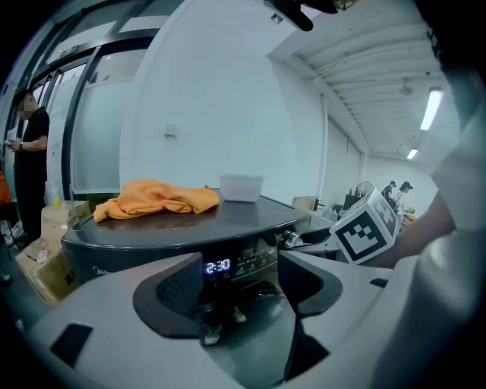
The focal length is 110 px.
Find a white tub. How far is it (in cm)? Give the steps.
Pixel: (241, 187)
Endpoints: (219, 187), (261, 189)
Size in the image = √((261 - 219)² + (189 - 187)²) = 42 px
True size ≈ 14.3 cm
Distance = focal length · true size / size in the image = 110 · 14.3 / 42 = 37.5 cm
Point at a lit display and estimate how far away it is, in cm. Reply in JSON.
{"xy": [218, 267], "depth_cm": 17.2}
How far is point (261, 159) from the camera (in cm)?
106.1
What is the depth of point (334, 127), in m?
1.927
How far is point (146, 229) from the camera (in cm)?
16.3
